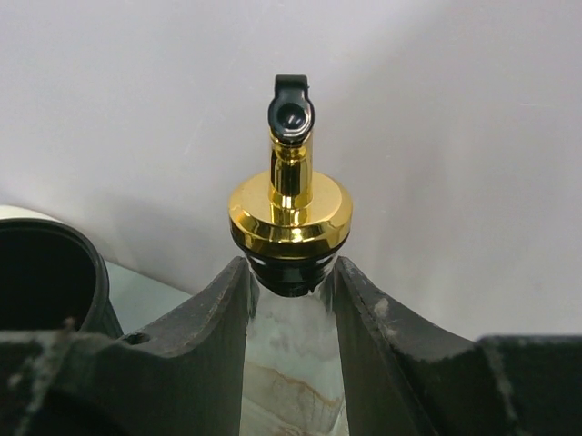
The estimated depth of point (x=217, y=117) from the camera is 40.2 cm.
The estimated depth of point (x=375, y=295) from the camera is 10.2 cm.
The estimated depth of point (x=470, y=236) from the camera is 36.7 cm.
